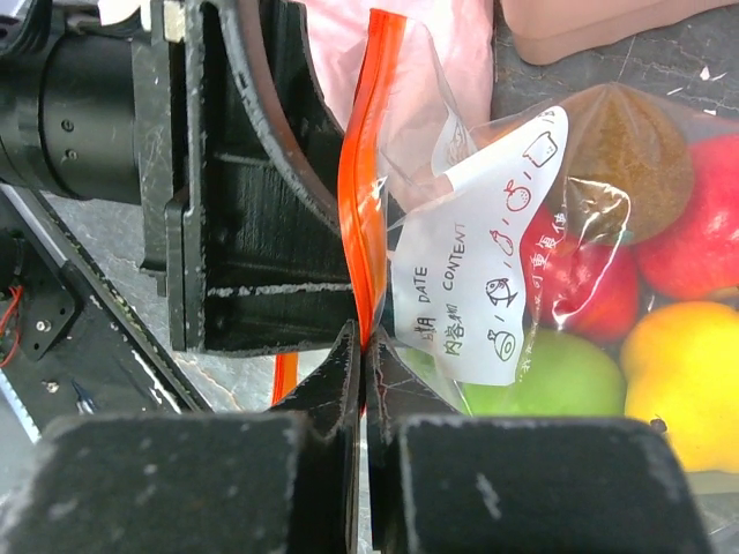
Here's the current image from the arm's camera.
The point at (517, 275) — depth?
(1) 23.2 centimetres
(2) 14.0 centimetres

(2)

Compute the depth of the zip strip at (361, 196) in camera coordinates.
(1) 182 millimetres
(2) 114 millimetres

(2)

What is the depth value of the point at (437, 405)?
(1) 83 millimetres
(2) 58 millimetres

(1)

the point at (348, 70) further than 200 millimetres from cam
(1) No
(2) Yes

(2)

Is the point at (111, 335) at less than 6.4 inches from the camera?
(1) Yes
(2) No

(2)

